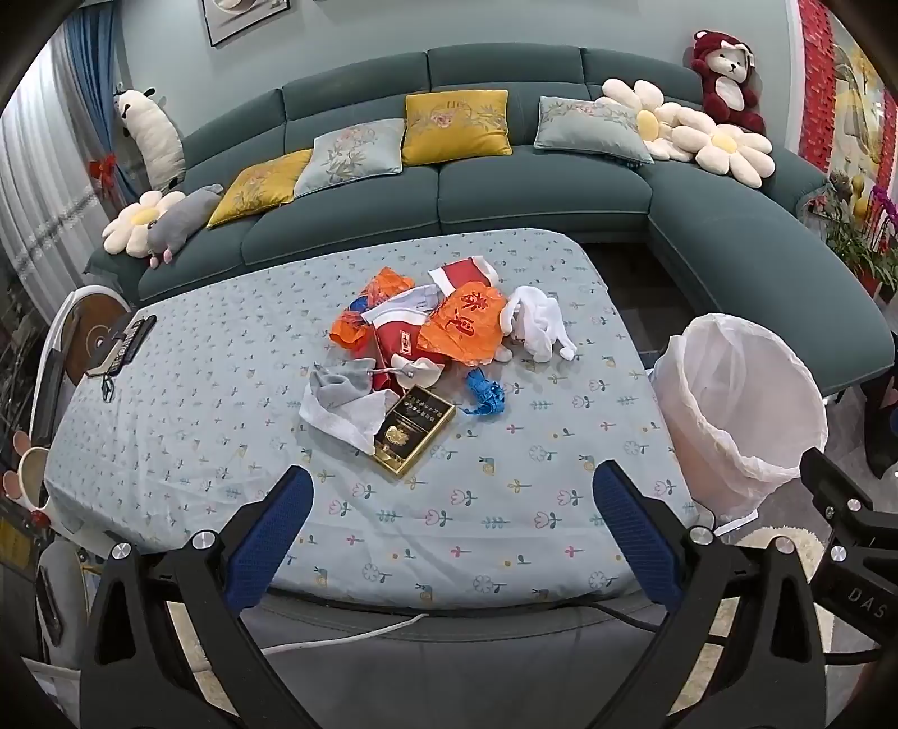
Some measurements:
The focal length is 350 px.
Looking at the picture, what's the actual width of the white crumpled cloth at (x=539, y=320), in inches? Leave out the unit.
3.9
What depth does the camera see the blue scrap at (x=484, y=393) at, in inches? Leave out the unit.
13.8
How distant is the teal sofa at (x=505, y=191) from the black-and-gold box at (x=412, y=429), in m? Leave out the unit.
0.845
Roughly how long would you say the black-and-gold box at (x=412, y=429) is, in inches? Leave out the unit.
3.6
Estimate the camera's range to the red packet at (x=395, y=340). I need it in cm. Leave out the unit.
37.6
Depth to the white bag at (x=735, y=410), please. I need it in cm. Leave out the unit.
41.1
